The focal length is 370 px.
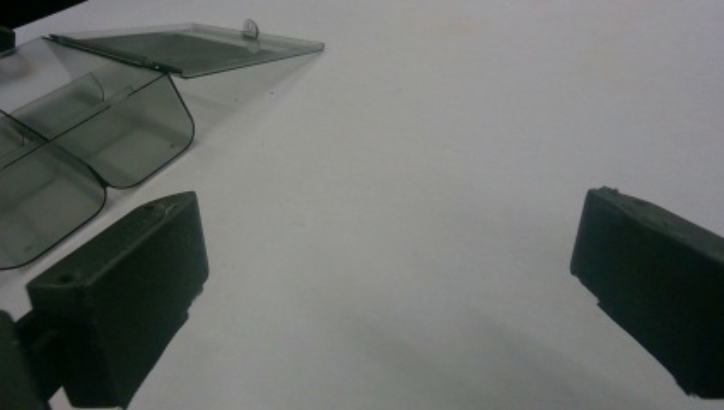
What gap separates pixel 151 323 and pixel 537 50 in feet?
0.864

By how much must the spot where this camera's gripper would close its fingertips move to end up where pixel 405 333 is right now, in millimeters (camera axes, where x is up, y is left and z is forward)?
(-37, -6, 13)

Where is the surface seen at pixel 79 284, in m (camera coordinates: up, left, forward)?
(-0.012, 0.042, 0.055)

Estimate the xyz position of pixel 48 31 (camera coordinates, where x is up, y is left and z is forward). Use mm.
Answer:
(212, 382, 451)

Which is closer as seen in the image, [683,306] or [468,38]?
[683,306]

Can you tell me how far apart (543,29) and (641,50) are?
0.063m

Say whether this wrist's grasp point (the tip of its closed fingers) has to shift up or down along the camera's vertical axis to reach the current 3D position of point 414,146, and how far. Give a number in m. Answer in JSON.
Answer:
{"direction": "up", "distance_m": 0.037}

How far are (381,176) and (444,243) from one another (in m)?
0.050

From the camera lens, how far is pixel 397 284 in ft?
0.455

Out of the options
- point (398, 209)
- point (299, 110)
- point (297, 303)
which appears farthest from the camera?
point (299, 110)

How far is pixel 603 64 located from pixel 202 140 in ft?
0.810

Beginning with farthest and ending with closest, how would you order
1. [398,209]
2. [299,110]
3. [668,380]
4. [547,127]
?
[299,110] → [547,127] → [398,209] → [668,380]

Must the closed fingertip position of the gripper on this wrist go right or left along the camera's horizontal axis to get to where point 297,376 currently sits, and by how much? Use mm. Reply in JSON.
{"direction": "left", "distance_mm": 29}

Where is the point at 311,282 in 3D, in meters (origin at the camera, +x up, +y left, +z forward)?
(-0.030, 0.019, 0.145)

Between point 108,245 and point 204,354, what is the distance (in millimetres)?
81

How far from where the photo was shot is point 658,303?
0.218ft

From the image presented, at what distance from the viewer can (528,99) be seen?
206 millimetres

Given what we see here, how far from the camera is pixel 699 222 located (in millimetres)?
137

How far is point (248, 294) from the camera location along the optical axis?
0.477 ft

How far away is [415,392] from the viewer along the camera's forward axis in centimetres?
11.2

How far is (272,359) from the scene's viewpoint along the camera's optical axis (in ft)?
0.413

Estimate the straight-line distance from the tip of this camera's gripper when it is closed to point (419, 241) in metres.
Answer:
0.042

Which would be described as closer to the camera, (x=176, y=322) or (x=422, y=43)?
(x=176, y=322)

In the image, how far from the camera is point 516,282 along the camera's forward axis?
132mm

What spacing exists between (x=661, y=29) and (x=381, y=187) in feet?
0.715

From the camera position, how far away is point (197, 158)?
21.5 centimetres

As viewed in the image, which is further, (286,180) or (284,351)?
(286,180)
